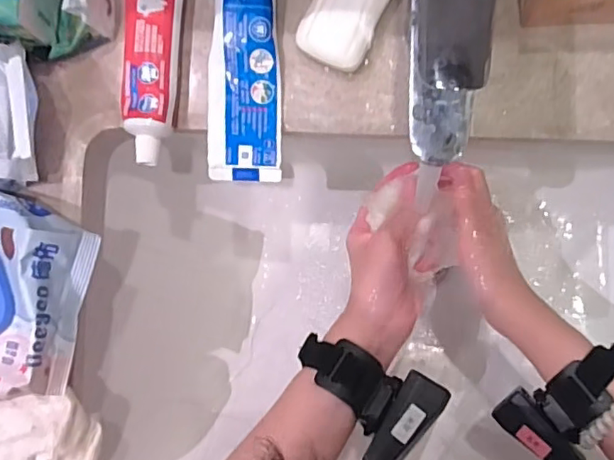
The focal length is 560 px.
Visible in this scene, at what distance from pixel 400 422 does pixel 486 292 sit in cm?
10.7

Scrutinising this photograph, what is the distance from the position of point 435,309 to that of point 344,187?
155 mm

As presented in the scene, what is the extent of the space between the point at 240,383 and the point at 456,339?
220mm

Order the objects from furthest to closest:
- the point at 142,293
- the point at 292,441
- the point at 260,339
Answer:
the point at 260,339, the point at 142,293, the point at 292,441

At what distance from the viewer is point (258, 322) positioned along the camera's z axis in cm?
57.2

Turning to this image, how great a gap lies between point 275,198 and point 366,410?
270mm

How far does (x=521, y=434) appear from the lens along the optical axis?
0.373m

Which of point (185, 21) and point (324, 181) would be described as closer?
point (185, 21)

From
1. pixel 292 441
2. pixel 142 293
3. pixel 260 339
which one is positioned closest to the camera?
pixel 292 441

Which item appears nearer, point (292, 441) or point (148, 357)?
point (292, 441)

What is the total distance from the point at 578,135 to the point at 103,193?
36.9cm

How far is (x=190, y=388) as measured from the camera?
0.539 meters

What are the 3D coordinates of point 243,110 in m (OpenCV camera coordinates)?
(-0.044, -0.084, 0.410)

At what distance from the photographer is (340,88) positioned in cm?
40.4

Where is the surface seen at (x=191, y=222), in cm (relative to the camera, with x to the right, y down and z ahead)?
(-10.8, -0.6, 54.7)

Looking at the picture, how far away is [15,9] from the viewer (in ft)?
1.252

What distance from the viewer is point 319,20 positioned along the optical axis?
0.387 meters

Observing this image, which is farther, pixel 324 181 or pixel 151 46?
pixel 324 181

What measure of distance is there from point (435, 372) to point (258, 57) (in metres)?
0.329

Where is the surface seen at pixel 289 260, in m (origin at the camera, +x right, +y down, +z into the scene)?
(-0.016, 0.032, 0.578)

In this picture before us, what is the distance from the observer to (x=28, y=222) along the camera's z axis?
375 mm

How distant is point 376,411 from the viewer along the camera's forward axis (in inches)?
14.18

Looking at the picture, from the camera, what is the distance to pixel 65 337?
0.392 metres
